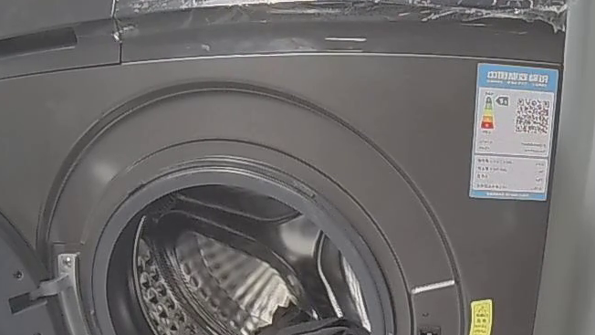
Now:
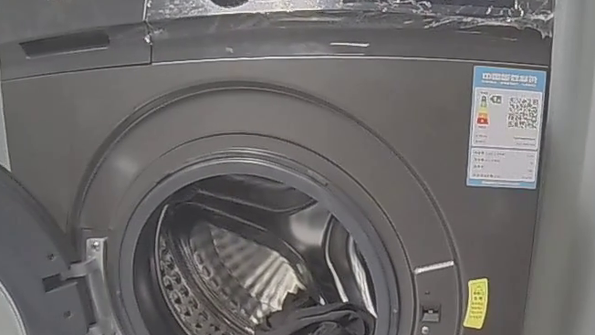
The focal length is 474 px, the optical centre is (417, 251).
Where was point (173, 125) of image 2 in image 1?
[147, 131]
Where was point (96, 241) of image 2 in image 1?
[68, 256]
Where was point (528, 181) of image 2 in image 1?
[538, 192]
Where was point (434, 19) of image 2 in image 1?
[433, 11]
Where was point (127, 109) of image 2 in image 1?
[97, 114]
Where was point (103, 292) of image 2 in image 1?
[77, 311]
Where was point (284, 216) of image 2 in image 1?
[273, 226]
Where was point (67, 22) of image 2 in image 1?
[34, 19]
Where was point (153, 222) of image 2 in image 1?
[129, 234]
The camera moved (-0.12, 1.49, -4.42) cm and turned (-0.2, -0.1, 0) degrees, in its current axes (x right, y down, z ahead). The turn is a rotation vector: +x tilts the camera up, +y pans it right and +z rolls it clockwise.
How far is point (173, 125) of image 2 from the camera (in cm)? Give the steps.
Match in image 1: (147, 131)
Lens distortion: too large to triangulate
Estimated depth ≈ 43.5 cm
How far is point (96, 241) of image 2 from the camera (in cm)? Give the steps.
Match in image 1: (68, 256)
Lens distortion: too large to triangulate
Estimated depth ≈ 47.8 cm
